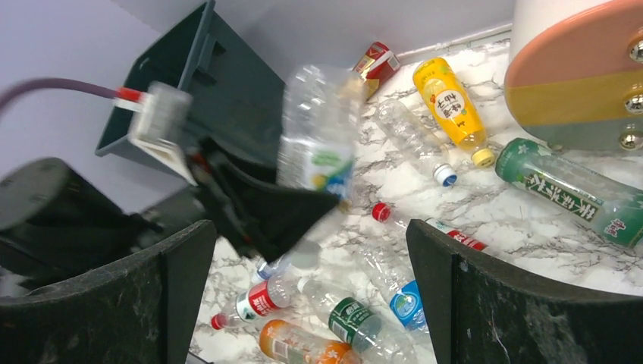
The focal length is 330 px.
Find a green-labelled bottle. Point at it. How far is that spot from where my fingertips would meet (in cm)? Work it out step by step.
Where the fingertips would meet: at (308, 224), depth ≈ 14.9 cm
Green-labelled bottle: at (603, 201), depth ≈ 36.2 cm
Forward = object depth − fingertip depth = 36.2 − 14.9 = 21.3 cm
Right of the fingertips ≈ 31.9 cm
Down from the fingertips ≈ 0.1 cm
Distance = √(forward² + right² + down²) = √(21.3² + 31.9² + 0.1²) = 38.4 cm
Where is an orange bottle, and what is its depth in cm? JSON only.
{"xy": [289, 344], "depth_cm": 54.4}
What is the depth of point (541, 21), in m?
0.302
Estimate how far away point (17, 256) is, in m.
0.205
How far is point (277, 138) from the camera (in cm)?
72.1
